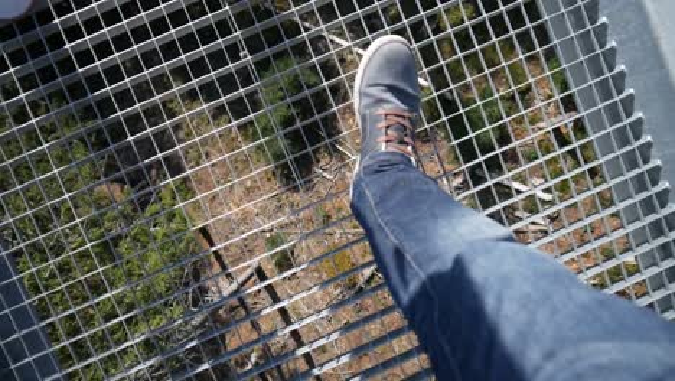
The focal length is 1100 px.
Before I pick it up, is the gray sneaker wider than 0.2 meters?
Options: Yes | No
No
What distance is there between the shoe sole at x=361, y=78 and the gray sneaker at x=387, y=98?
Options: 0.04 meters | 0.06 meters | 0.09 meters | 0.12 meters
0.06 meters
